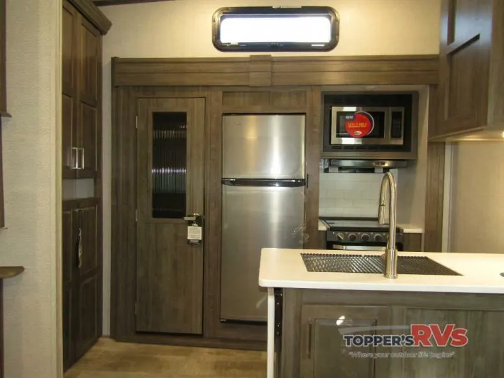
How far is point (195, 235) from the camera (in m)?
2.71
